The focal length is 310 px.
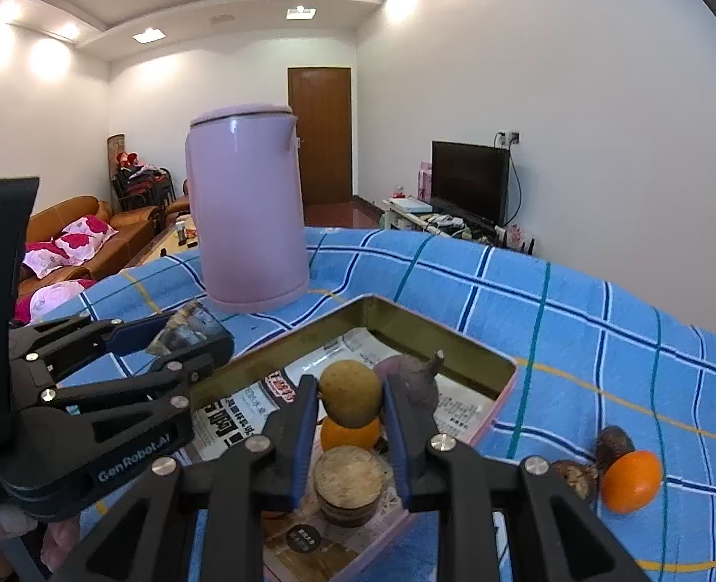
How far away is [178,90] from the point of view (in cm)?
305.1

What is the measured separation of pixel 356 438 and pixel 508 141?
1.859 metres

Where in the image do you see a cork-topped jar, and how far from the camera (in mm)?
(349,484), 132 mm

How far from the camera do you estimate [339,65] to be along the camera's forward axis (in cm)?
360.6

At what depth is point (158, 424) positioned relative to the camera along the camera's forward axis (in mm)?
83

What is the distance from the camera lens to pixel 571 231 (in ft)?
4.081

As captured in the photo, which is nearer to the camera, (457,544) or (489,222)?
(457,544)

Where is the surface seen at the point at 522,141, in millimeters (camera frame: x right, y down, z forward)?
(921, -841, 1427)

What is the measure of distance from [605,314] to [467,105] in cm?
208.6

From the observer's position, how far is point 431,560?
0.378 feet

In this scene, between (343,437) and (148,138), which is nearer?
(343,437)

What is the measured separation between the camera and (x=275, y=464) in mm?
70

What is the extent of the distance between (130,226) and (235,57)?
2668 mm

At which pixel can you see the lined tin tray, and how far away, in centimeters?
(501, 396), 16.7 centimeters

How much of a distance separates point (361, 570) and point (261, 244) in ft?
0.990

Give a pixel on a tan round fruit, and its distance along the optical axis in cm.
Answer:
[349, 393], 10.8 cm

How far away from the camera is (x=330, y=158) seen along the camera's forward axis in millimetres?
4174

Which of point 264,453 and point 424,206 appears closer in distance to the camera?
point 264,453

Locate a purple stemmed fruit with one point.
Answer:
[410,381]

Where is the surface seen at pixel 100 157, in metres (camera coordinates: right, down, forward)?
(-3.365, -1.838, 2.779)

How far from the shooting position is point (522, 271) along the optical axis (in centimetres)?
31.8
